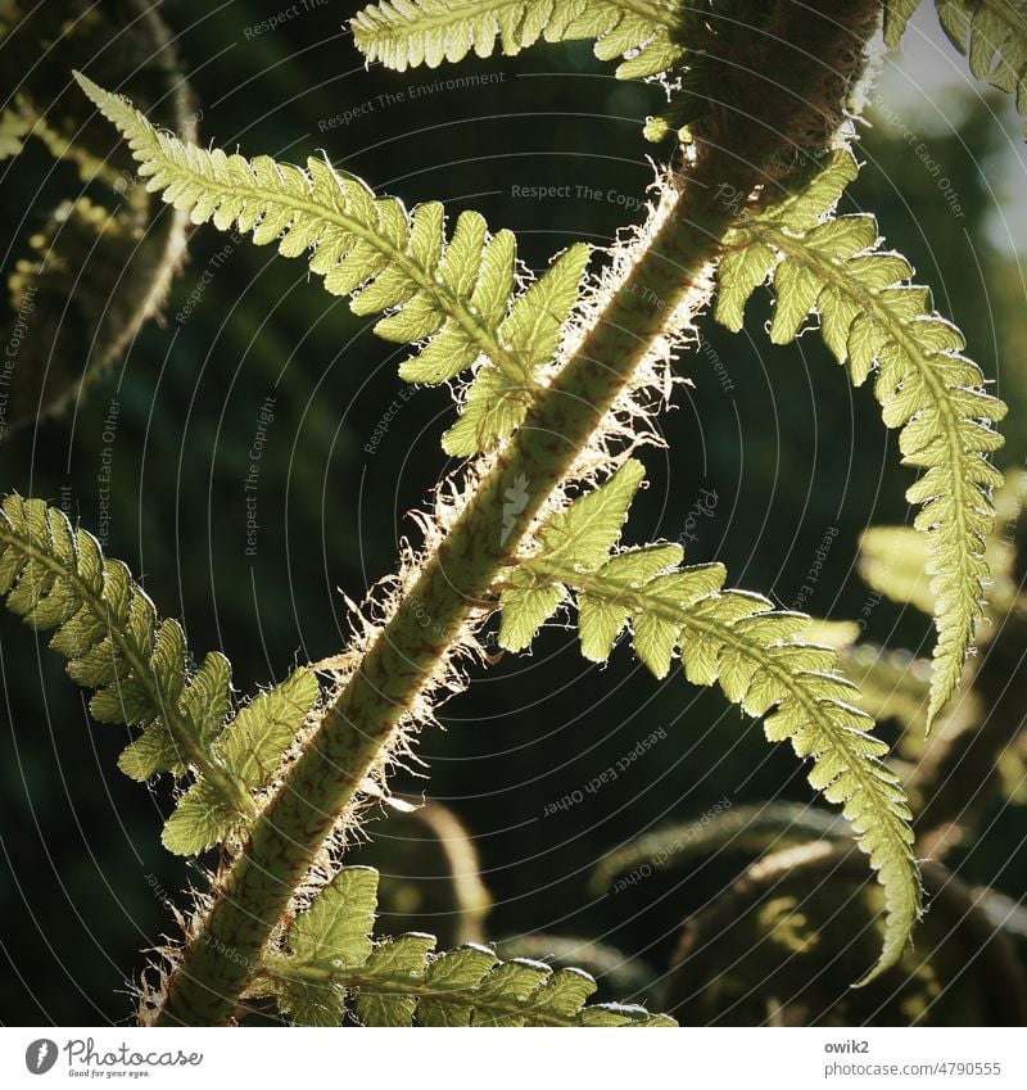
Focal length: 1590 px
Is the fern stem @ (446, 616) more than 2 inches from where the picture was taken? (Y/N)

Y.

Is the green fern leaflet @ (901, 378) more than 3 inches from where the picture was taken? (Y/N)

Y.

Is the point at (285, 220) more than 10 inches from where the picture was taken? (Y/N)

N.

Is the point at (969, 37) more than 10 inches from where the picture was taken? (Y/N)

N.

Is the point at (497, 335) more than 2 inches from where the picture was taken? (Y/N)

Y.

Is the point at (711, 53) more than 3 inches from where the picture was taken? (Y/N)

Y.

